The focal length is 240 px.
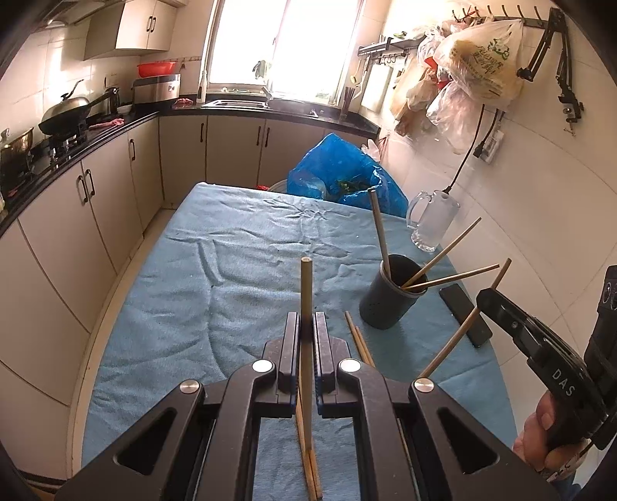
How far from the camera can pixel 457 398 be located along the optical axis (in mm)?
284

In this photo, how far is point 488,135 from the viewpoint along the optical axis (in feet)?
1.633

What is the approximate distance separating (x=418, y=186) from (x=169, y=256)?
0.966 meters

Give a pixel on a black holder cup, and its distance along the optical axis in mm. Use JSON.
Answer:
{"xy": [390, 295], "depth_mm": 318}

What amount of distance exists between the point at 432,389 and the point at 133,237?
158.3 centimetres

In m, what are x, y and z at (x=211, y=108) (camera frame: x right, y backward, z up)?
(-0.580, -1.155, 0.912)

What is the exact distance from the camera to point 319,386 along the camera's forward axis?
7.2cm

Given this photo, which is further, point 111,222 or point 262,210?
point 111,222

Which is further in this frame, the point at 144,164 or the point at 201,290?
the point at 144,164

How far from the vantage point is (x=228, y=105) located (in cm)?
129.5

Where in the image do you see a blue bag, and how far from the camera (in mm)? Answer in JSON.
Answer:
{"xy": [347, 177], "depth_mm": 888}

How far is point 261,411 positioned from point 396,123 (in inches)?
48.66

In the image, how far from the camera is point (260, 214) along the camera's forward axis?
0.527 meters

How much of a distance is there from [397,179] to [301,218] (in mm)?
790

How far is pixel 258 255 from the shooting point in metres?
0.432

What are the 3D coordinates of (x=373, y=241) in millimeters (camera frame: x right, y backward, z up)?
(161, -552, 41)

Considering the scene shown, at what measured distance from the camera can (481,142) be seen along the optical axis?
0.525 meters

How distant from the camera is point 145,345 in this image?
25.2cm

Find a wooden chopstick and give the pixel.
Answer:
(307, 293)

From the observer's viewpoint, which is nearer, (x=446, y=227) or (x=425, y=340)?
(x=425, y=340)
